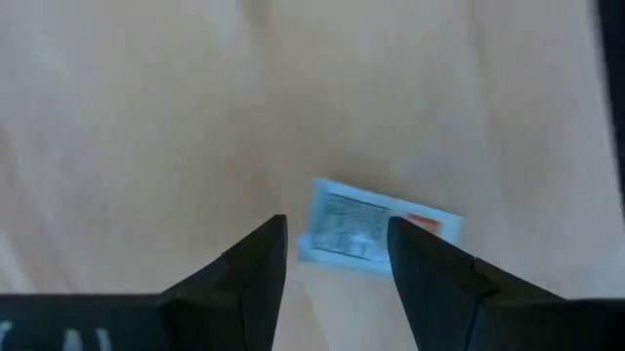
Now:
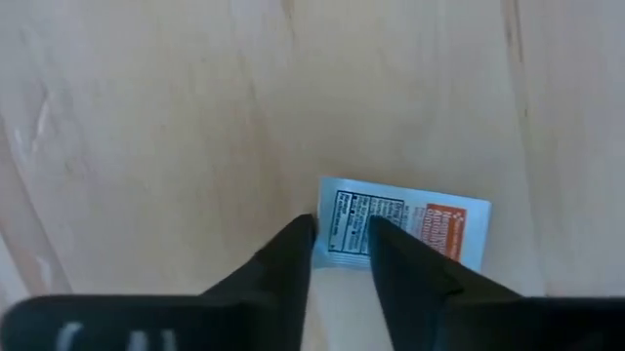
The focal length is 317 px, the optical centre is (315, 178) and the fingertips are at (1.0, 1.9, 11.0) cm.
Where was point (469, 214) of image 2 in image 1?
[444, 227]
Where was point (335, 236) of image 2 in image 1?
[323, 235]
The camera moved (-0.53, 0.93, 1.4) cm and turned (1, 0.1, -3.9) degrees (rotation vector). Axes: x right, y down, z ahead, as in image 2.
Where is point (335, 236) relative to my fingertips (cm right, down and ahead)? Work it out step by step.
In image 1: (323, 235)
Lens distortion: small
Without the rotation = (323, 235) rotated by (-1, -0.1, 3.9) degrees = (318, 241)
Disparity in x = 318 - 335 = -17 px
Pixels from centre = 318 - 315 = 3 px
Depth = (focal length · move right - pixels from centre · move ahead) / disparity = (317 · (-0.53) - 3 · 1.4) / (-17) = (-168.01 - 4.2) / (-17) = -172.21 / (-17) = 10.1 cm
Right of the camera = (x - centre x) · depth / focal length = (335 - 315) · 10.1 / 317 = 0.6 cm
Down from the camera = (y - centre y) · depth / focal length = (236 - 178) · 10.1 / 317 = 1.8 cm
Offset = (right, down, depth) - fingertips = (0.6, 1.8, 10.1) - (1.0, 1.9, 11.0) = (-0.4, -0.1, -0.9) cm
Would the fingertips close on that exact spot? yes
